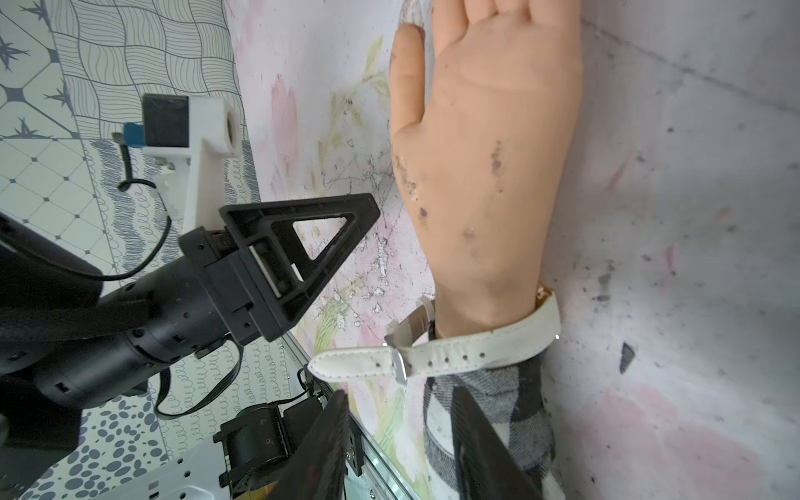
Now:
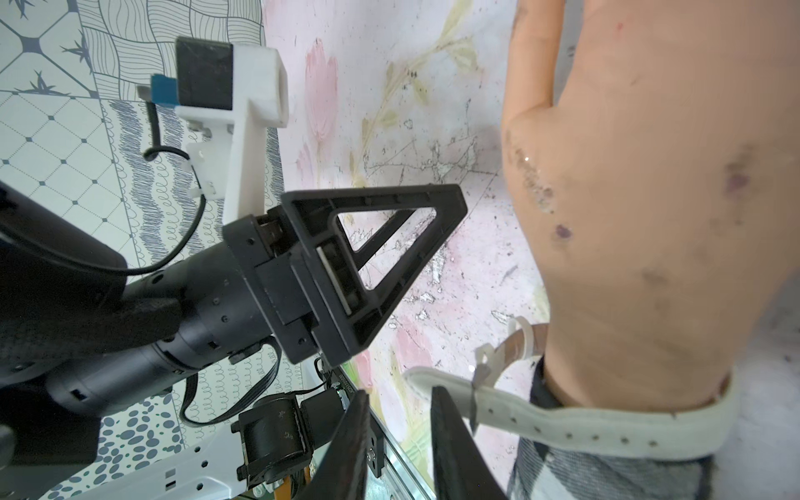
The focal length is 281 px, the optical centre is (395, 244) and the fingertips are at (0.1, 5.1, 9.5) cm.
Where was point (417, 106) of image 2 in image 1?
[355, 128]
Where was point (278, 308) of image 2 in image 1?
[225, 299]
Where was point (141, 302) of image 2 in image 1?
[114, 303]
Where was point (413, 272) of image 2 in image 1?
[335, 263]
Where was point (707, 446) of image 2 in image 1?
[524, 352]
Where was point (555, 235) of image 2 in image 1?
[420, 215]
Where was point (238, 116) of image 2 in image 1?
[194, 152]
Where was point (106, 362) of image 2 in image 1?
[86, 357]
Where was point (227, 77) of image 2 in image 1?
[184, 122]
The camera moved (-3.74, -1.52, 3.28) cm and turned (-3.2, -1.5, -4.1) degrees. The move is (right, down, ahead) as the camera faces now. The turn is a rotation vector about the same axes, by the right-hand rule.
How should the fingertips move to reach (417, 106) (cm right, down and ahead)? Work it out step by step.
In image 1: (355, 128)
Lens distortion: small
With the camera's turn undone = (355, 128) rotated by (3.2, 1.5, 4.1) degrees = (371, 107)
Disparity in x = 371 - 417 = -46 px
Pixels from centre = 371 - 395 = -24 px
Depth = (focal length * move right - pixels from centre * move ahead) / disparity = (281 * (-3.74) - (-24) * 3.28) / (-46) = (-1050.94 - (-78.72)) / (-46) = -972.22 / (-46) = 21.1 cm
Right of the camera ~ 1.6 cm
Down from the camera ~ -9.7 cm
Offset = (right, down, depth) - fingertips = (1.6, -9.7, 21.1) - (0.1, 5.1, 9.5) = (1.5, -14.8, 11.6) cm
If I closed now, would that point be between the fingertips? no
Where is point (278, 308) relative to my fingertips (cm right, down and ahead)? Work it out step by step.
In image 1: (225, 299)
Lens distortion: small
With the camera's turn undone = (225, 299) rotated by (3.2, 1.5, 4.1) degrees = (233, 270)
Disparity in x = 233 - 278 = -45 px
Pixels from centre = 233 - 395 = -162 px
Depth = (focal length * move right - pixels from centre * move ahead) / disparity = (281 * (-3.74) - (-162) * 3.28) / (-45) = (-1050.94 - (-531.36)) / (-45) = -519.58 / (-45) = 11.5 cm
Right of the camera ~ -4.8 cm
Down from the camera ~ 2.4 cm
Offset = (right, down, depth) - fingertips = (-4.8, 2.4, 11.5) - (0.1, 5.1, 9.5) = (-4.9, -2.7, 2.0) cm
If I closed now, would that point be between the fingertips? no
